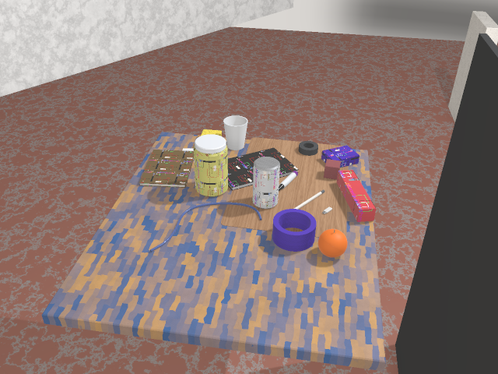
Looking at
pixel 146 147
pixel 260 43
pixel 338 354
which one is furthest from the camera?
pixel 260 43

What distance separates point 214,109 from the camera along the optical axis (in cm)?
385.4

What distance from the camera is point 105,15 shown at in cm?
442.5

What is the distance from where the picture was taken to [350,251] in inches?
45.63

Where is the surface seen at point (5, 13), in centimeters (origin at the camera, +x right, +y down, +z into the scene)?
(-183.2, -130.4, 377.7)

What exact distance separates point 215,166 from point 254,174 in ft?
0.343

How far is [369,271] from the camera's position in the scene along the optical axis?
1.104 metres

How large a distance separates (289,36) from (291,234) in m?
4.660

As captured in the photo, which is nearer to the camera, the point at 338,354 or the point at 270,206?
the point at 338,354

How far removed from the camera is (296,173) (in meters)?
1.411

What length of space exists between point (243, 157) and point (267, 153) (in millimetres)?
73

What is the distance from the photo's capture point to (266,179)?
123.5 centimetres

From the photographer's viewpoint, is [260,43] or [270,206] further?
[260,43]

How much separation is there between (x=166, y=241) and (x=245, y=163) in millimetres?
393

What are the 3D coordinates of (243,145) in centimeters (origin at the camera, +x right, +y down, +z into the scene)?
(-1.6, -12.9, 155.6)

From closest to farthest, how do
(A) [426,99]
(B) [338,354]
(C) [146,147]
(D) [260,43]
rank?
1. (B) [338,354]
2. (C) [146,147]
3. (A) [426,99]
4. (D) [260,43]

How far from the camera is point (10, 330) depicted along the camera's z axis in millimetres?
2051

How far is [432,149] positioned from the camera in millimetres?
3387

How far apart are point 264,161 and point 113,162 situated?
83.62 inches

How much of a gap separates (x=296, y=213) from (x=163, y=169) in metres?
0.438

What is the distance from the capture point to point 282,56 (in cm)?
489.0

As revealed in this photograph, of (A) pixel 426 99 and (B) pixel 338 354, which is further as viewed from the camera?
(A) pixel 426 99

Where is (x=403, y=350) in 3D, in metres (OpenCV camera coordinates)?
(0.575, 0.606, 1.865)
